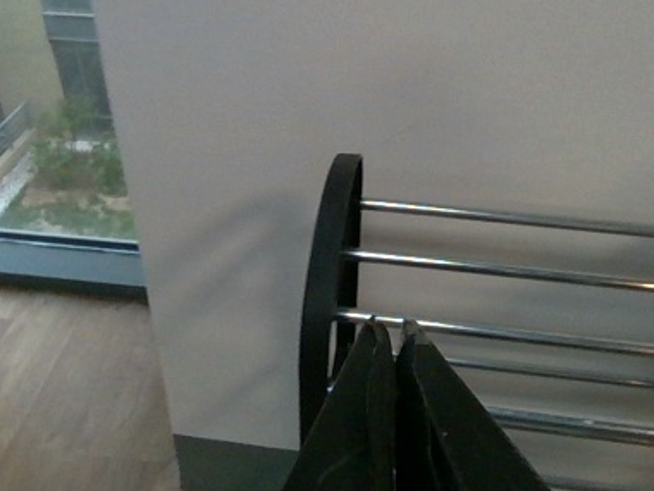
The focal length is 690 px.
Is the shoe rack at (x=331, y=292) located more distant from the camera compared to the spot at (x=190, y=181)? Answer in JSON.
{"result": false}
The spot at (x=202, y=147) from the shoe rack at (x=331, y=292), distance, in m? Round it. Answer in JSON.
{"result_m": 0.22}
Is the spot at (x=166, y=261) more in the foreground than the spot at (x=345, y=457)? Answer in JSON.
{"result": false}
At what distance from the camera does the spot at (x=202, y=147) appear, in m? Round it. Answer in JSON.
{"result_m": 0.53}
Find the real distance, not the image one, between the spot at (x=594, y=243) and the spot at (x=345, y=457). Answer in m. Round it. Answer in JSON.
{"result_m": 0.48}
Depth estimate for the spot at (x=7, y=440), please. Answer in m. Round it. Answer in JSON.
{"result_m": 0.98}
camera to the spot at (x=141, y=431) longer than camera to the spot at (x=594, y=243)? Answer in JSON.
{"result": true}
